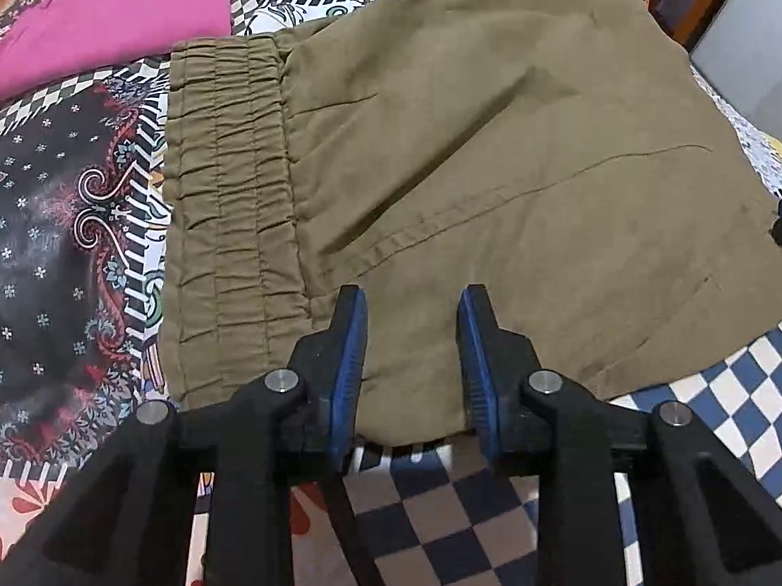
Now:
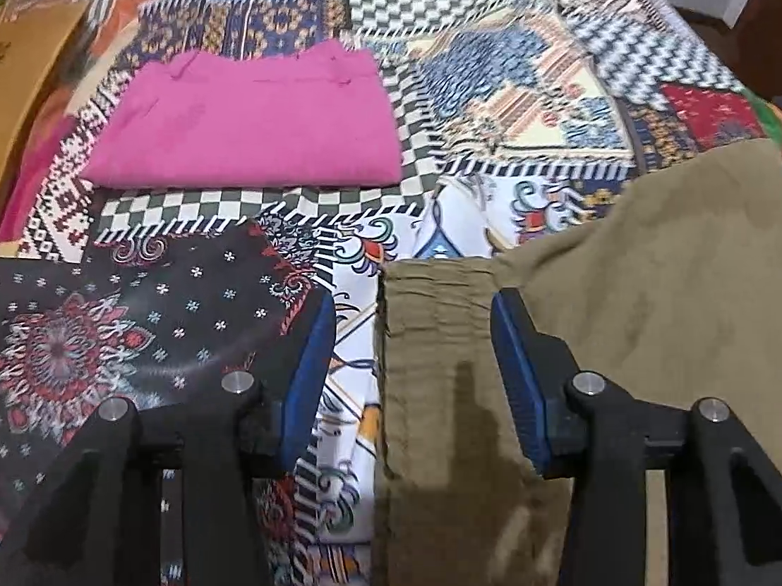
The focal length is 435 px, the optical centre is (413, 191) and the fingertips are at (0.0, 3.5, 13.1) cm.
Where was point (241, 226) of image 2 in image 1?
[88, 89]
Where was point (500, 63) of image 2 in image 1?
out of view
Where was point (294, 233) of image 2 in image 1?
[134, 89]
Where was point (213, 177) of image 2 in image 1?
[70, 65]
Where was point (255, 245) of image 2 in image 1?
[98, 99]
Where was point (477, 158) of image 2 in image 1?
out of view
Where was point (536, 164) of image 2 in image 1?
out of view
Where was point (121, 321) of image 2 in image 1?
out of view
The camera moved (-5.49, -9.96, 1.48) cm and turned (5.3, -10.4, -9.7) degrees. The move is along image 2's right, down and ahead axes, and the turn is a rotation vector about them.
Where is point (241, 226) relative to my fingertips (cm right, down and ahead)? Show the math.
In image 1: (88, 89)
Lens distortion: too large to triangulate
Estimated depth ~ 25.0 cm
Right of the camera ~ -10.5 cm
Down from the camera ~ 2.2 cm
From the fingertips = (right, down, depth) - fingertips = (-10.5, 2.2, 25.0) - (0.0, 3.5, 13.1) = (-10.5, -1.3, 11.9) cm
Between the fingers? no
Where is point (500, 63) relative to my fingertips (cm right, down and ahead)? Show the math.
In image 1: out of view, so can't triangulate
Estimated depth ~ 32.8 cm
Right of the camera ~ 6.8 cm
Down from the camera ~ -10.1 cm
From the fingertips = (right, down, depth) - fingertips = (6.8, -10.1, 32.8) - (0.0, 3.5, 13.1) = (6.8, -13.6, 19.7) cm
Between the fingers? no
